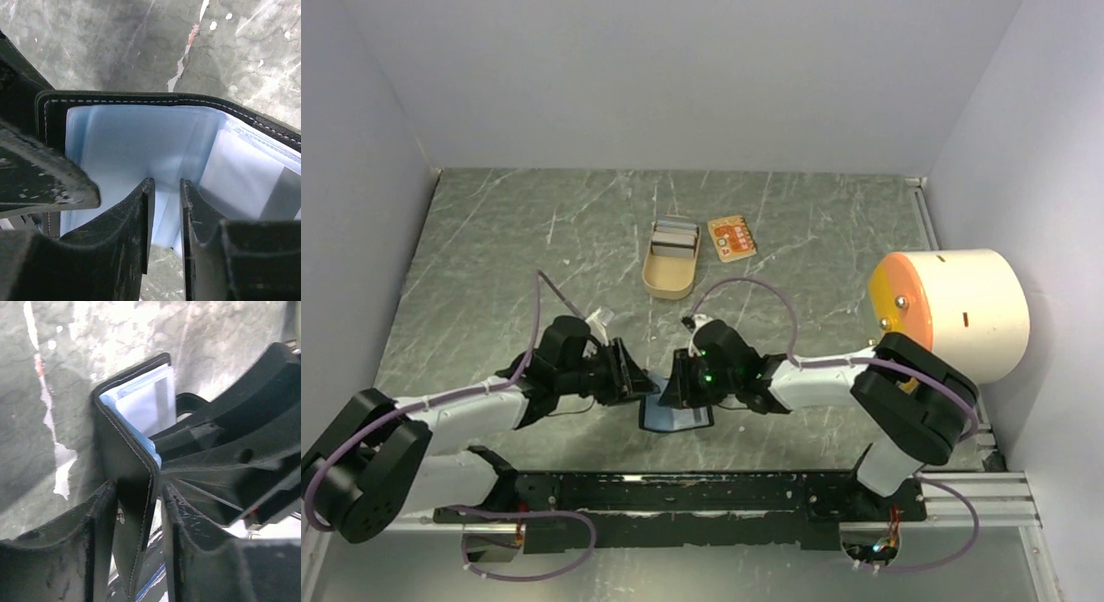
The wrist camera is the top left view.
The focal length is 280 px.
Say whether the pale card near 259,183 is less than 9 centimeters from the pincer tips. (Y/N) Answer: Y
